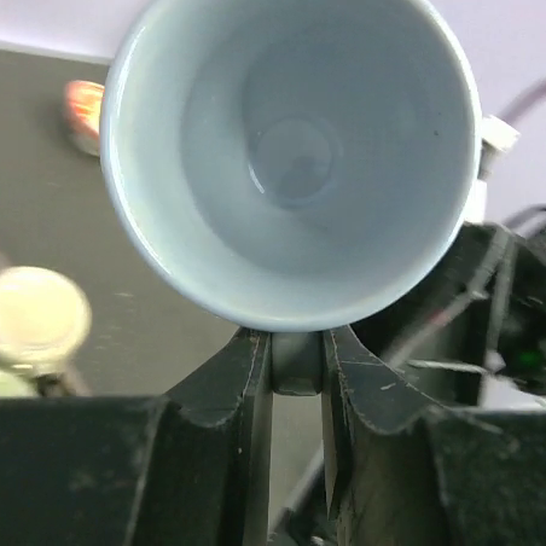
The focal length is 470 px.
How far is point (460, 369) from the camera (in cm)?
24.3
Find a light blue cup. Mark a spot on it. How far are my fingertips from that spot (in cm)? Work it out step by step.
Where the fingertips would meet: pixel (297, 317), depth: about 14.9 cm
Light blue cup: pixel (290, 111), depth: about 14.3 cm
Forward = object depth - fingertip depth = 14.3 - 14.9 = -0.6 cm
Right of the fingertips: about -0.2 cm
Down from the fingertips: about -6.3 cm
Straight-line distance = sqrt(forward^2 + right^2 + down^2) = sqrt((-0.6)^2 + (-0.2)^2 + (-6.3)^2) = 6.3 cm
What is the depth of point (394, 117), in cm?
12.8
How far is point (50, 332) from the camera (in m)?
0.362
